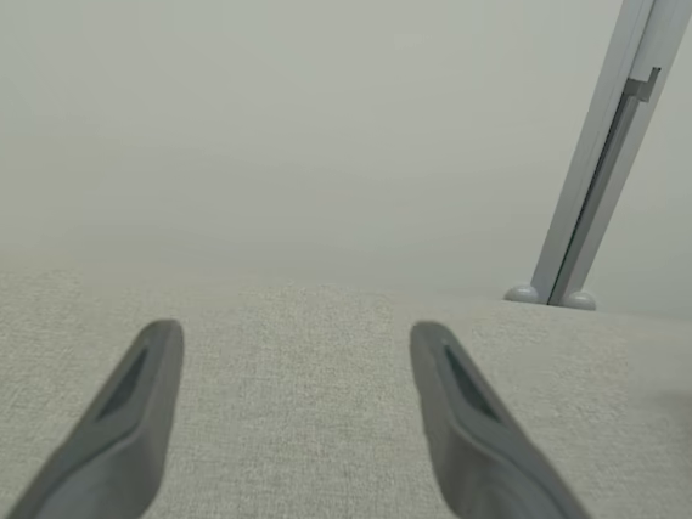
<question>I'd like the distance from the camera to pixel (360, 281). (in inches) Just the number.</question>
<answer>28.8</answer>
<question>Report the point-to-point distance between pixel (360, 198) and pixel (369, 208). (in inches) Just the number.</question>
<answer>0.6</answer>
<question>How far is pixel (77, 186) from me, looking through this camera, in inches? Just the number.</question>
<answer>27.1</answer>
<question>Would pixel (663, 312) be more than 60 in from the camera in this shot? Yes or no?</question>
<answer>no</answer>
